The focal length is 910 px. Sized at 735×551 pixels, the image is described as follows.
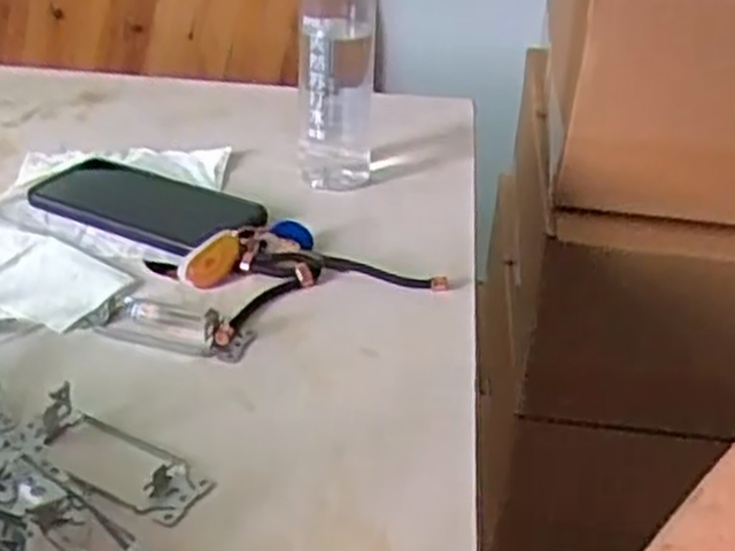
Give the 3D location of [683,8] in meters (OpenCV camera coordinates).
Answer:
(0.234, -0.197, 0.671)

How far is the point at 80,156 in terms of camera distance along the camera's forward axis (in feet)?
2.32

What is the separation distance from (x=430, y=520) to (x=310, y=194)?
345mm

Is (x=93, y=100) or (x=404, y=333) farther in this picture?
(x=93, y=100)

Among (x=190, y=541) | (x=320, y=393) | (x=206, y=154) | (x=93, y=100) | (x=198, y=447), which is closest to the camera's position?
(x=190, y=541)

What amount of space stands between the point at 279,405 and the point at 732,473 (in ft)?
0.73

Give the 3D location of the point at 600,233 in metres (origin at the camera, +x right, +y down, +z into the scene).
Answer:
(0.206, -0.037, 0.804)

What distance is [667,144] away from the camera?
785 mm

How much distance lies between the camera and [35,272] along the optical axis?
1.837ft

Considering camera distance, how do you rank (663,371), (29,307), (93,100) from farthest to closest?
(663,371) → (93,100) → (29,307)

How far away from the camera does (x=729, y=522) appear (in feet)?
1.10

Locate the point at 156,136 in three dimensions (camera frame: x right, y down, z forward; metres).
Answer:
(-0.172, -0.114, 0.744)

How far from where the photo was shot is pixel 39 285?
21.69 inches

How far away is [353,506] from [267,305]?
0.17m

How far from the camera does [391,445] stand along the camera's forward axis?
45.9 cm

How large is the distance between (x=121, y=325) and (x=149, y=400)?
0.240ft

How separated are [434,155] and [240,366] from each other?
31.3 cm

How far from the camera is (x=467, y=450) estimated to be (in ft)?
1.47

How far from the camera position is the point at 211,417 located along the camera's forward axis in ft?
1.52

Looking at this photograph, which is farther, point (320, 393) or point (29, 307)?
point (29, 307)

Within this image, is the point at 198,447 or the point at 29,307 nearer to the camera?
the point at 198,447

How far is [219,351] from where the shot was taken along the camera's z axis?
1.672 ft
